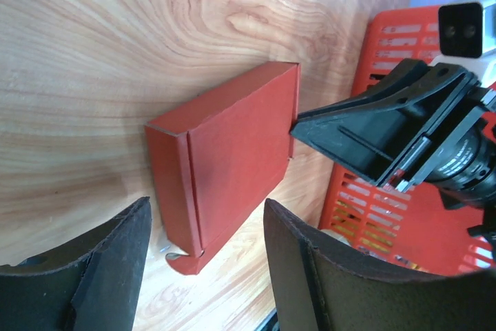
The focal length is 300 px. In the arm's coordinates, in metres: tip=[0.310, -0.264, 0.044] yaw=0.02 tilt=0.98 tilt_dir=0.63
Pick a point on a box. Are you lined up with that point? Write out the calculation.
Box: at (235, 152)
Where the gripper would land if lowered vertically: (195, 198)
Offset right in the image ≈ 0.034 m
Offset up in the image ≈ 0.015 m
Image right, in the arm's axes = (cos(yaw), sin(yaw)) = (cos(0.02), sin(0.02)) = (1.000, 0.020)
Image up, in the arm's axes = (-sin(yaw), cos(yaw)) = (-0.020, 1.000)
Move = offset right · image right + offset up · image up = 0.034 · (1.000, 0.020) + 0.015 · (-0.020, 1.000) = (0.034, 0.016) m
Goal = tip + move = (0.310, -0.264) + (0.034, 0.016) = (0.344, -0.248) m
Distance to move = √(0.034² + 0.016²) = 0.038 m
Lined up (within 0.02 m)? 0.038 ≥ 0.02, so no
